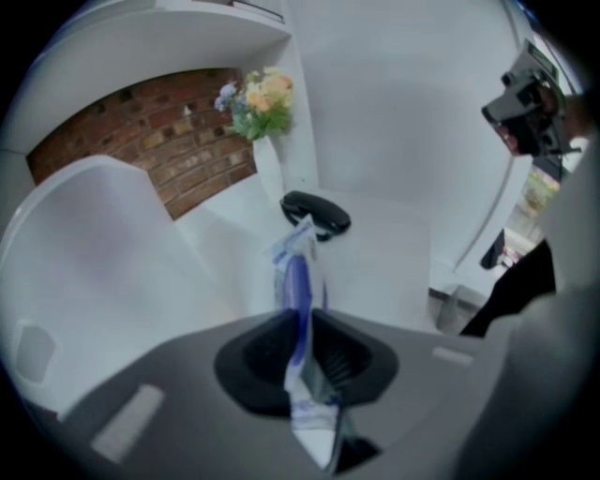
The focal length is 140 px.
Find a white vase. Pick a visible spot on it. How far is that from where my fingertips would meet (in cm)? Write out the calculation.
Where the fingertips would meet: pixel (311, 305), depth ≈ 11.0 cm
White vase: pixel (270, 168), depth ≈ 41.4 cm
Ahead = object depth - fingertip depth = 41.4 - 11.0 = 30.4 cm
Right of the fingertips ≈ -10.6 cm
Down from the fingertips ≈ -28.4 cm
Distance = √(ahead² + right² + down²) = √(30.4² + (-10.6)² + (-28.4)²) = 42.9 cm
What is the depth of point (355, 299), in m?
0.20
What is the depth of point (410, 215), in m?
0.32
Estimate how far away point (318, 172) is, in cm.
46.6
